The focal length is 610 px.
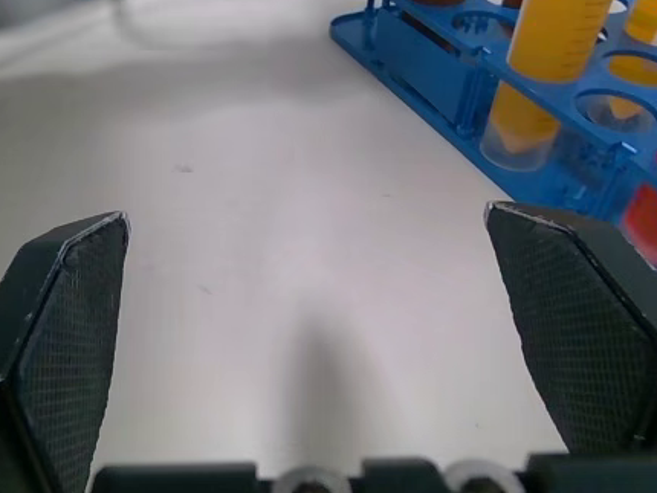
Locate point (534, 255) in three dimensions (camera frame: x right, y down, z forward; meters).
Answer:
(0.030, 0.001, 0.092)

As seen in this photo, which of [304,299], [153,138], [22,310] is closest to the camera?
[22,310]

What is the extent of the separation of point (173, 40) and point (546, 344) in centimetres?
27.8

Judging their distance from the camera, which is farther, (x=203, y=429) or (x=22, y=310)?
(x=203, y=429)

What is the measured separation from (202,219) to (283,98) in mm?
88

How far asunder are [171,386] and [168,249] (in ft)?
0.18

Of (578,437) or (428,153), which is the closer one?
(578,437)

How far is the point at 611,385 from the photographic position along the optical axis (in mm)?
75

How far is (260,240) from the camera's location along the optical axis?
214 millimetres

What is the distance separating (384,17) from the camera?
0.28 metres

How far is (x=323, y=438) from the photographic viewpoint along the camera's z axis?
6.47 inches

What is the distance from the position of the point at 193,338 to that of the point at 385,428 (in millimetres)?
62

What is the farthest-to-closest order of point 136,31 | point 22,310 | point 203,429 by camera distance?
1. point 136,31
2. point 203,429
3. point 22,310

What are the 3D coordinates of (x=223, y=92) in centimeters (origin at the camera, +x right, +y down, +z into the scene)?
(-4.9, -7.3, 27.8)

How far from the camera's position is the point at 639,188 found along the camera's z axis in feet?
0.65

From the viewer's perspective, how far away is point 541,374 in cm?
9.1

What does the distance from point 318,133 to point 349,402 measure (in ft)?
0.42

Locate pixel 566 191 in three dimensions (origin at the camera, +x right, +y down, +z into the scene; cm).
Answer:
(8.9, -2.1, 23.9)

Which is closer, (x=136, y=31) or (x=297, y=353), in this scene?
(x=297, y=353)

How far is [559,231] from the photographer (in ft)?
0.28

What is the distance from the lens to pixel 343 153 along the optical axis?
0.25 m

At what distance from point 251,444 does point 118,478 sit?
4.48 inches

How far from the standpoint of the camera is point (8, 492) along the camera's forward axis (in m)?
0.06
